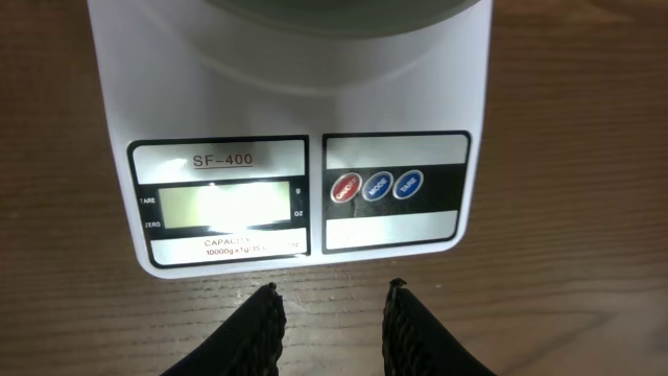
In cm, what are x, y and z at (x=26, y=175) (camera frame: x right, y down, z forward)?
(-12.8, -0.5, 13.8)

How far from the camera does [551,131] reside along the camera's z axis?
7.28 inches

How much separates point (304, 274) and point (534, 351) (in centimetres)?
16.4

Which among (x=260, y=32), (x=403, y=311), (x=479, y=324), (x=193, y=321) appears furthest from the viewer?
(x=479, y=324)

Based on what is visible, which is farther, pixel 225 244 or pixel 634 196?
pixel 634 196

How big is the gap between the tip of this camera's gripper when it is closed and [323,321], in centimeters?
9.4

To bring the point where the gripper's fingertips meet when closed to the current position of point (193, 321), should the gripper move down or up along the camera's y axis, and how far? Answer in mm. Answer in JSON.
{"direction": "down", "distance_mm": 32}

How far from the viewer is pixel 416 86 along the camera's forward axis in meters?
0.140

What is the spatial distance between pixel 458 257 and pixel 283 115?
0.126 meters

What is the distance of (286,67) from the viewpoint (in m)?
0.124

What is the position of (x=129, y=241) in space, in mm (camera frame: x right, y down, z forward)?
(-94, 24, 152)

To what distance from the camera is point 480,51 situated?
0.470 feet

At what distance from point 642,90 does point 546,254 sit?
4.23 inches

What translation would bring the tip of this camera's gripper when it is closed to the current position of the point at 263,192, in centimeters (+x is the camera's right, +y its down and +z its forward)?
(-3.0, -3.2, 4.6)

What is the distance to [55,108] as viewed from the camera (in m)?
0.135

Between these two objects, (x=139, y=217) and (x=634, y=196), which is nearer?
(x=139, y=217)

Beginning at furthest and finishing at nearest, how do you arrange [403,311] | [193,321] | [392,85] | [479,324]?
[479,324] > [193,321] > [392,85] > [403,311]

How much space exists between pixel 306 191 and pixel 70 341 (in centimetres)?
13.1

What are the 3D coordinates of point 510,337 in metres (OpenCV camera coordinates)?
(0.109, 0.094, 0.211)

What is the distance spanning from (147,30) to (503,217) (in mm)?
190

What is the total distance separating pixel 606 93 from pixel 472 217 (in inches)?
4.04

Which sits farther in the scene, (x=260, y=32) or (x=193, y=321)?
(x=193, y=321)

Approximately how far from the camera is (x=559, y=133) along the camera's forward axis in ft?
0.611

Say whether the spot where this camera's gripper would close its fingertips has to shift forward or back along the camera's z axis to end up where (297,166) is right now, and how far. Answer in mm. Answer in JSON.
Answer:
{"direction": "forward", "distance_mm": 45}

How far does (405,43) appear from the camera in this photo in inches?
5.05

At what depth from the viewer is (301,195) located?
5.72 inches

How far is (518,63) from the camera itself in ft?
0.565
